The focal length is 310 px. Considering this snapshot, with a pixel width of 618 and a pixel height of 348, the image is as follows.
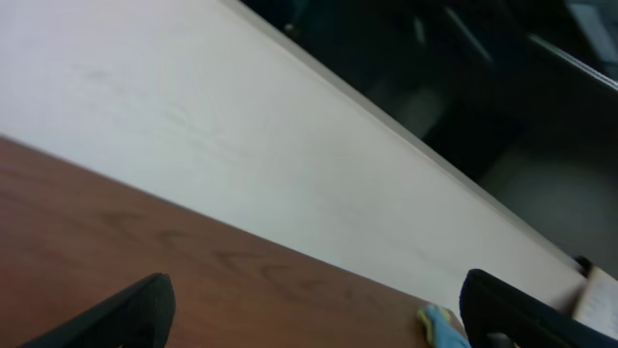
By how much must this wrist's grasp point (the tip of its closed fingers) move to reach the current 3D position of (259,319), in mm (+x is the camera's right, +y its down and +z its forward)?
(-87, 207, 424)

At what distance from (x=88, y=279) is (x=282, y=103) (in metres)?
0.422

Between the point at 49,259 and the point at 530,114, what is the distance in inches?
53.84

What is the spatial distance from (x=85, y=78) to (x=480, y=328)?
62.7 centimetres

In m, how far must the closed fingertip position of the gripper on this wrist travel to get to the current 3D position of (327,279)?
0.692

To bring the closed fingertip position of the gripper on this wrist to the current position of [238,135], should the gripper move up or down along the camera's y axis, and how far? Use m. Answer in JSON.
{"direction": "up", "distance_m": 0.111}

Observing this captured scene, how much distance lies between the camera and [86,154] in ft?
1.802

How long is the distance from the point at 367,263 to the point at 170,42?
702 millimetres

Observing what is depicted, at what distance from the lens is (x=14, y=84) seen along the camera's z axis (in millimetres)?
483

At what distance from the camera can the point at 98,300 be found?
38.3 centimetres

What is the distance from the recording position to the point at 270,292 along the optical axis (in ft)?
1.935

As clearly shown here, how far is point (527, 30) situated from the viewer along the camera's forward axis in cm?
100.1

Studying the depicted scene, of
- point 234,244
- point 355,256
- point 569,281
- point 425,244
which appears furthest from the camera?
point 569,281

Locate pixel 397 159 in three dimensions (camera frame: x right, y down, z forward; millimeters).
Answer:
(206, -36, 760)

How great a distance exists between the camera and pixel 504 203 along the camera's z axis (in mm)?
1226

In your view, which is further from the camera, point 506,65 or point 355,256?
point 506,65

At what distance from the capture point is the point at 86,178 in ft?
1.729

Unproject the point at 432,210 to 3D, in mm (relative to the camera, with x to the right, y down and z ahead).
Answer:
(331, 98, 864)

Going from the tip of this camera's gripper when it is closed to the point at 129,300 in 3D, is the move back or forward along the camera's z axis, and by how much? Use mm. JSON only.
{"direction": "back", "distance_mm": 18}

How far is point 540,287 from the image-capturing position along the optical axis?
1216 millimetres

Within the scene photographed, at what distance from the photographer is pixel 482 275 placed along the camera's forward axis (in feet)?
0.264

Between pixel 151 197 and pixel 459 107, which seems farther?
pixel 459 107

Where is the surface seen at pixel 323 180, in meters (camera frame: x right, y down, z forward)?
(0.027, 0.013, 0.718)

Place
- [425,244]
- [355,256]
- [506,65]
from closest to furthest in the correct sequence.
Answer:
[355,256]
[425,244]
[506,65]

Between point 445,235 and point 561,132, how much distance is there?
0.700m

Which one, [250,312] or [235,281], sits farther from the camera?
[235,281]

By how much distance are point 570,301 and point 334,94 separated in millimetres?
1451
